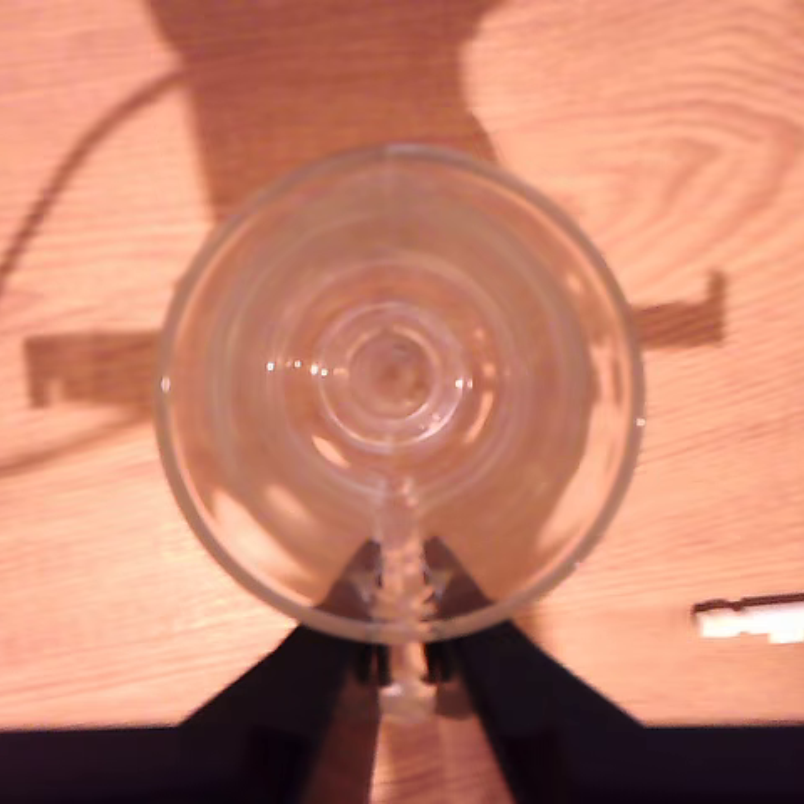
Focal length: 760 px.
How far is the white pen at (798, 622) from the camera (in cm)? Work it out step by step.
Physical size ≈ 1.2 cm
Endpoints: (797, 599), (799, 639)
Apparent size = sqrt((799 - 797)^2 + (639 - 599)^2) = 40 px
Depth = focal length * physical size / apparent size = 760 * 1.2 / 40 = 22.8 cm
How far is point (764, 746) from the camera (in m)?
0.055
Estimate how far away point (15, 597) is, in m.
0.215
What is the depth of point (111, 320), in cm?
20.5
